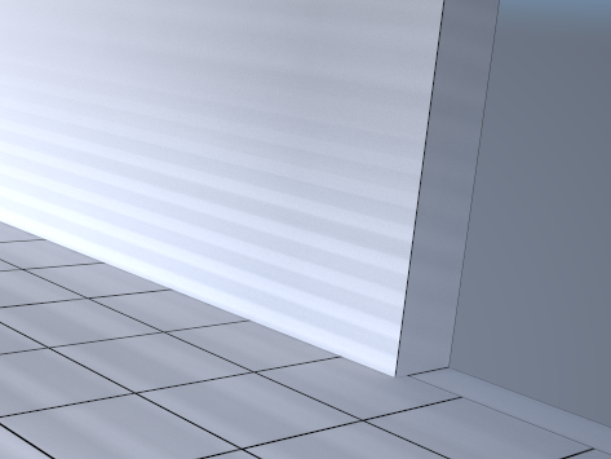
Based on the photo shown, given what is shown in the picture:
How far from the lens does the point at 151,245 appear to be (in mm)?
5971

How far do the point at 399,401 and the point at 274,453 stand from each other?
0.85m

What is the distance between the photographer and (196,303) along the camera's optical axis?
5.65 m

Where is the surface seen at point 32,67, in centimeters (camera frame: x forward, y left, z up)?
(672, 163, 97)

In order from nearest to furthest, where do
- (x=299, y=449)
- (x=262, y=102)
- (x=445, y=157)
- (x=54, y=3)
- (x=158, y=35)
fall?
(x=299, y=449) → (x=445, y=157) → (x=262, y=102) → (x=158, y=35) → (x=54, y=3)

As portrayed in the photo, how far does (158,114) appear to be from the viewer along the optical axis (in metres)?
5.88

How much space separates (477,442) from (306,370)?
88 centimetres

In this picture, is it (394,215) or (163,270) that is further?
(163,270)

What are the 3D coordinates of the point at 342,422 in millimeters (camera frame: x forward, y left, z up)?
(4212, -135, -705)

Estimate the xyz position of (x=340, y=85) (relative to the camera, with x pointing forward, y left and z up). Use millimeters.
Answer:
(4966, -150, 626)

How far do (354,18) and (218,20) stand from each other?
0.89 m

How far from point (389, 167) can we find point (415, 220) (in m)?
0.26

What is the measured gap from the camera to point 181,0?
5705 mm

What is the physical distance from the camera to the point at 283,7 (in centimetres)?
519

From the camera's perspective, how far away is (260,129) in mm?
5338

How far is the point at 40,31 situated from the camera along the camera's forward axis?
6.64 meters

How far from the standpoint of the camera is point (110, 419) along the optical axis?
3.94 meters

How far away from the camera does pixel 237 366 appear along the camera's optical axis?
472 centimetres

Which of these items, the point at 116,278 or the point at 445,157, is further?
the point at 116,278

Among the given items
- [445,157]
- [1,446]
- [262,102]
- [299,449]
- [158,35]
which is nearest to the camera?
[1,446]

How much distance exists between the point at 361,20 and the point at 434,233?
96 centimetres

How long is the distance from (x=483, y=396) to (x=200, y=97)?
2037 millimetres

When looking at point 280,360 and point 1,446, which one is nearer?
point 1,446
